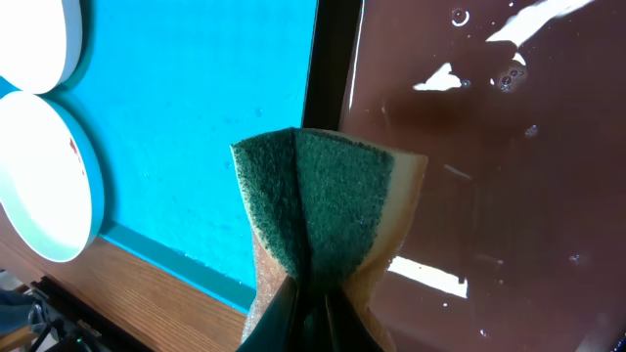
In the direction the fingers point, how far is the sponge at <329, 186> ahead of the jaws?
About 0.7 cm.
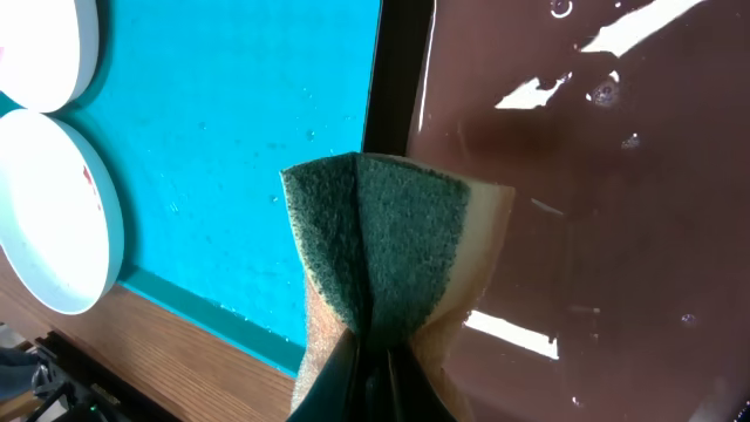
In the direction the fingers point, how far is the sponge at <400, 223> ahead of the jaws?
About 0.8 cm.
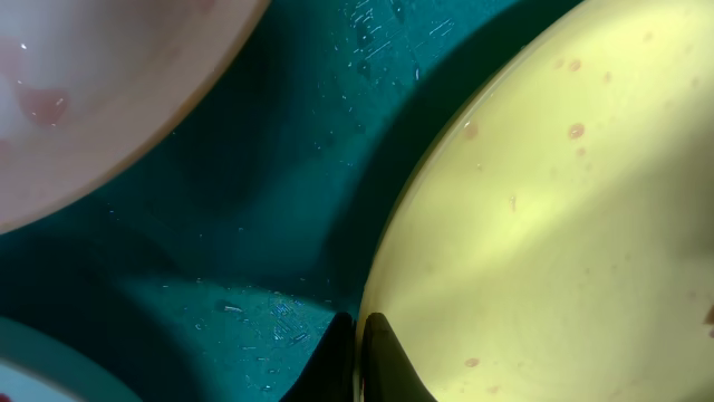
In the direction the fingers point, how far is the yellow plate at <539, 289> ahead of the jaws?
About 1.6 cm.
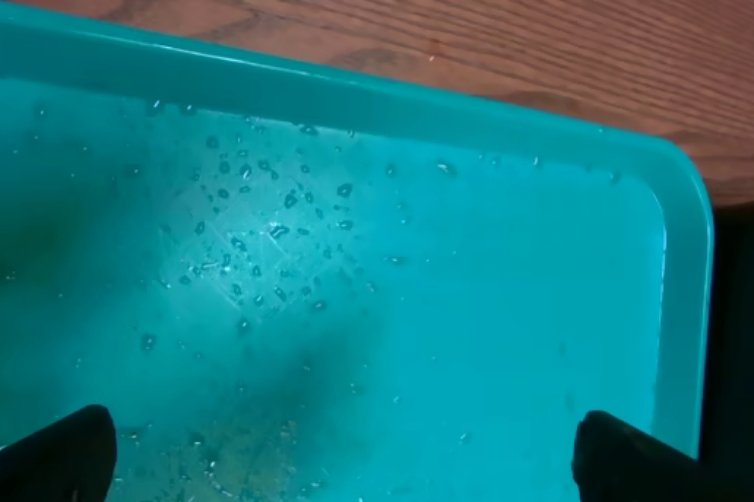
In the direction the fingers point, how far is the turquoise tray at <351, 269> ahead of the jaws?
About 9.0 cm.
